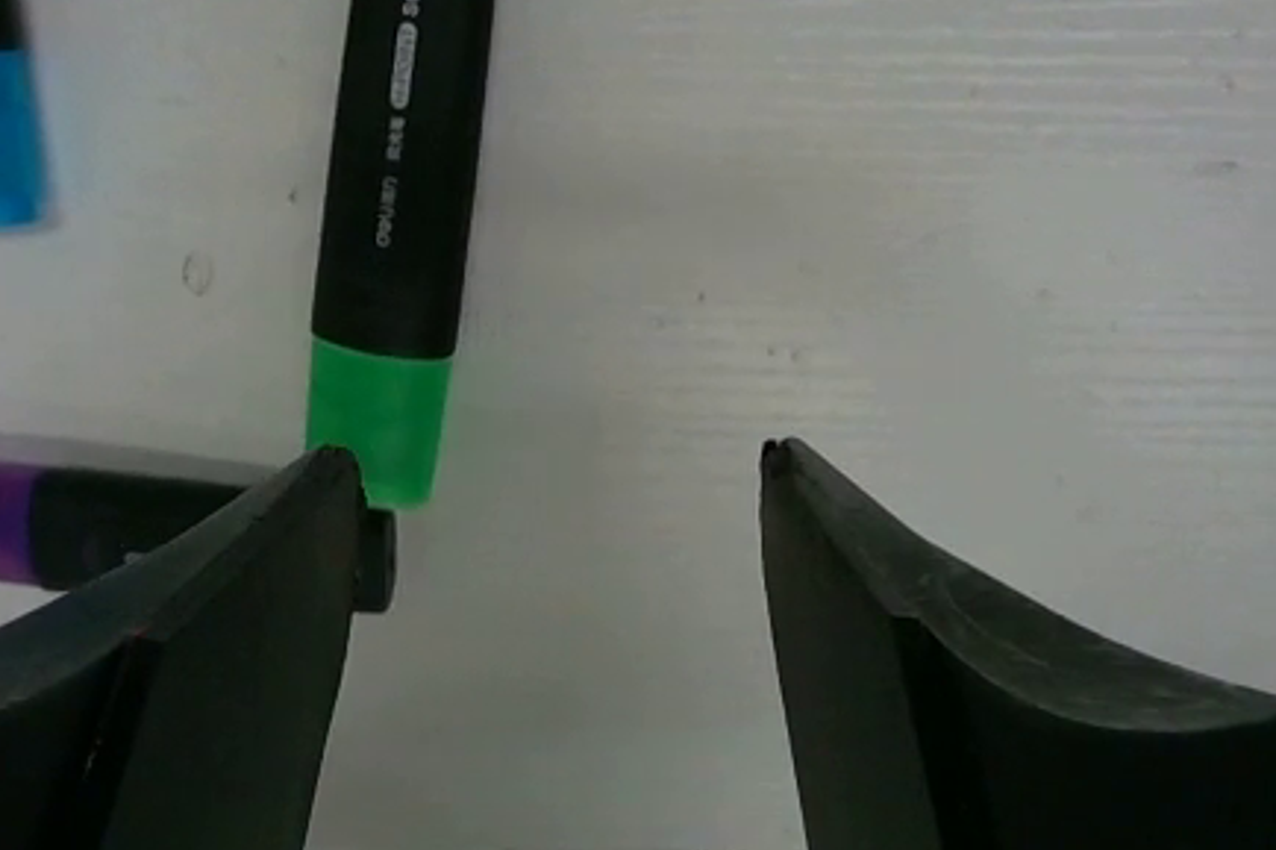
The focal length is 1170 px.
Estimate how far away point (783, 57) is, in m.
0.200
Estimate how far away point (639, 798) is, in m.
0.259
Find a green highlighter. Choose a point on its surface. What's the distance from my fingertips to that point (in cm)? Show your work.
Where the fingertips would meet: at (558, 468), depth ≈ 14.9 cm
Green highlighter: at (413, 80), depth ≈ 19.6 cm
Forward = object depth − fingertip depth = 19.6 − 14.9 = 4.7 cm
Right of the fingertips ≈ -2.6 cm
Down from the fingertips ≈ -5.9 cm
Straight-line distance = √(forward² + right² + down²) = √(4.7² + (-2.6)² + (-5.9)²) = 8.0 cm
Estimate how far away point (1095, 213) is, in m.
0.203
